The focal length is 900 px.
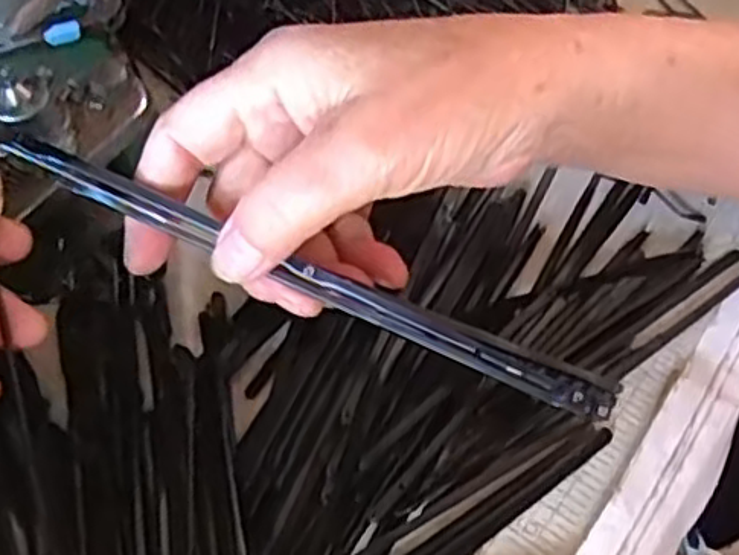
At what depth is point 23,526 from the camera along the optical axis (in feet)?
0.85

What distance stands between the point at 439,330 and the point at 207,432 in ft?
0.25

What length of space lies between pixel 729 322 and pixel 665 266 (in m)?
0.03

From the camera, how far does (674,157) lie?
279 millimetres

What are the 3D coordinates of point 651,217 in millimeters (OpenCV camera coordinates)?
(102, -22, 321)

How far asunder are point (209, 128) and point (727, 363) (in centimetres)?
18.2

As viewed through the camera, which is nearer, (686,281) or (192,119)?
(192,119)

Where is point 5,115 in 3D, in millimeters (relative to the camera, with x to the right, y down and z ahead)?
(-106, -47, 266)

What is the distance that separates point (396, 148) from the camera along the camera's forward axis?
23.3cm

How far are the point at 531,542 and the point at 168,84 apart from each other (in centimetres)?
21.5

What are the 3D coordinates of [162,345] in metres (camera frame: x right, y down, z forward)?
(-0.066, 0.022, 0.290)

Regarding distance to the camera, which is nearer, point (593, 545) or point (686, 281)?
point (593, 545)

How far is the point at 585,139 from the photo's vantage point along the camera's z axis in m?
0.27

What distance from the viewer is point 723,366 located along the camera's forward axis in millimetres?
291

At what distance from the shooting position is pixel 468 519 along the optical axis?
26.4 cm

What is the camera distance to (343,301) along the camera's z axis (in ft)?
0.85

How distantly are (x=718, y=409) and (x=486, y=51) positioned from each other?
5.35 inches

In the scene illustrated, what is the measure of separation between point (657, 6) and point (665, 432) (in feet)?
0.64

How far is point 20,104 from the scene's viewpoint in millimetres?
268

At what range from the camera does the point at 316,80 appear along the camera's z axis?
0.799 ft

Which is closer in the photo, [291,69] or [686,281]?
[291,69]
